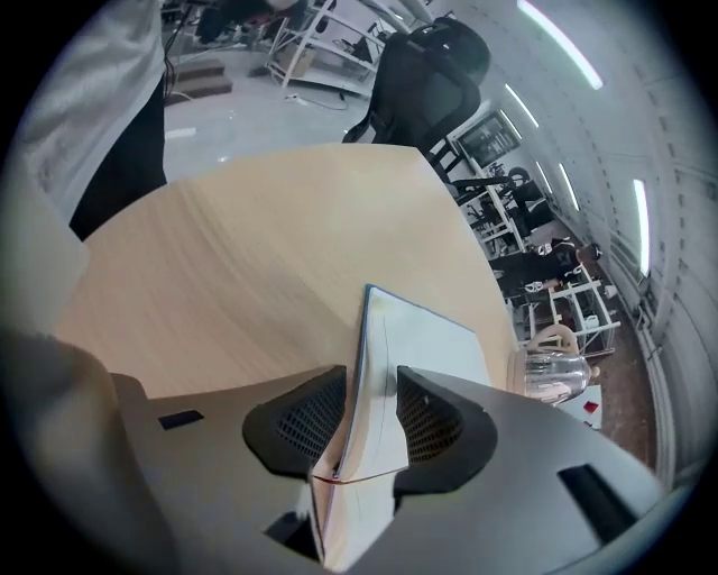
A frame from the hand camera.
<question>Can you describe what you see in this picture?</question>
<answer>A gripper's black fingers are around an open notebook at a light wooden table, with a black office chair, shelving and people in a bright workshop-like room behind it.</answer>
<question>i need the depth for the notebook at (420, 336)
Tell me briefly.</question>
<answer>The distance from the camera to the notebook at (420, 336) is 0.156 m.</answer>
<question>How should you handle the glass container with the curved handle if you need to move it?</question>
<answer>Grip it gently by its handle and keep it upright, since it looks breakable.</answer>
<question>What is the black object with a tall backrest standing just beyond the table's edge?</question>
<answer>It is an office chair.</answer>
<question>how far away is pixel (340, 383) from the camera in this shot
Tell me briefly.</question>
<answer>The z-distance from the camera to pixel (340, 383) is 0.098 m.</answer>
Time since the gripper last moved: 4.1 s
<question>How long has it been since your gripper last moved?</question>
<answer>4.1 seconds</answer>
